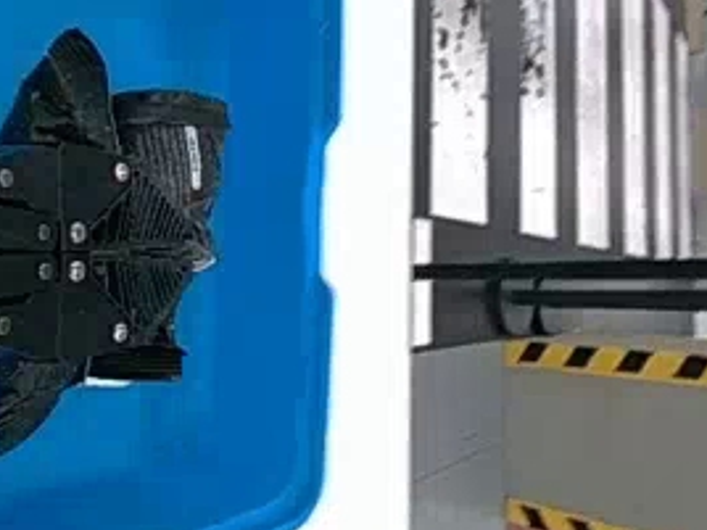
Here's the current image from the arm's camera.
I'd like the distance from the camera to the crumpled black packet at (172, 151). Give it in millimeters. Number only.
186
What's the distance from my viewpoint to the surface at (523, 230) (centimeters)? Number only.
250.8
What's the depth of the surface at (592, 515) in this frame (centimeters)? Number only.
207.5
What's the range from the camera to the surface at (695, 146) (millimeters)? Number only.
5842
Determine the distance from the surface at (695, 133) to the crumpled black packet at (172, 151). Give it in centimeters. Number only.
688.2
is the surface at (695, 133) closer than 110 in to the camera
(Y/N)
N
